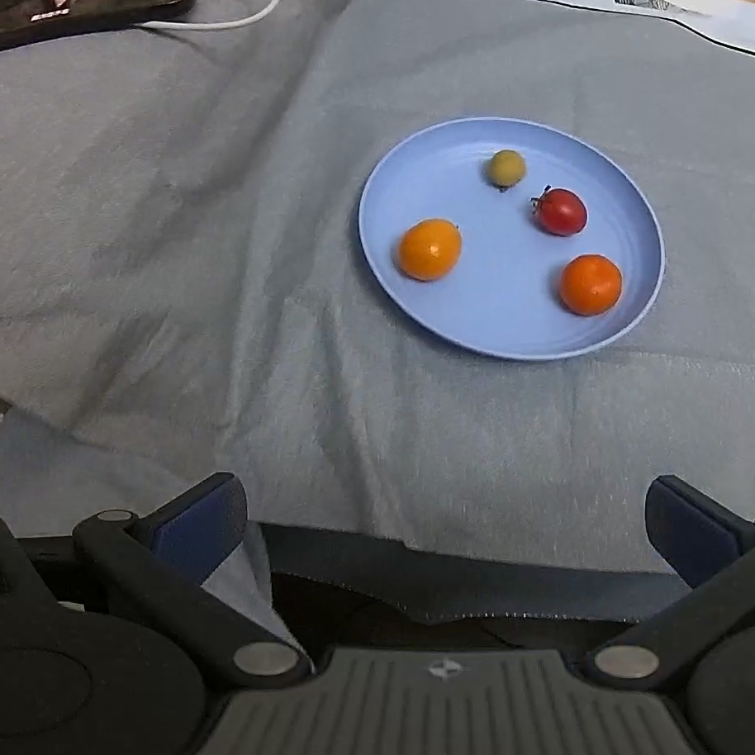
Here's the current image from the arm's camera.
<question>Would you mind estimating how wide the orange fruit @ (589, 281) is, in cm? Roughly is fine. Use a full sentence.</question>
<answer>The estimated width of the orange fruit @ (589, 281) is 4 cm.</answer>
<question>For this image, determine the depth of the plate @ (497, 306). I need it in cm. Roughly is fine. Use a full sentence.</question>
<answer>The z-distance from the camera to the plate @ (497, 306) is 36 cm.</answer>
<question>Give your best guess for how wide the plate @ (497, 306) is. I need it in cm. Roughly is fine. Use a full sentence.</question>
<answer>The real-world width of the plate @ (497, 306) is close to 19 cm.</answer>
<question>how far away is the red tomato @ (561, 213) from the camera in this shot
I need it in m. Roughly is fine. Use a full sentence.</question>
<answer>The red tomato @ (561, 213) lies at roughly 0.38 m from the camera.</answer>
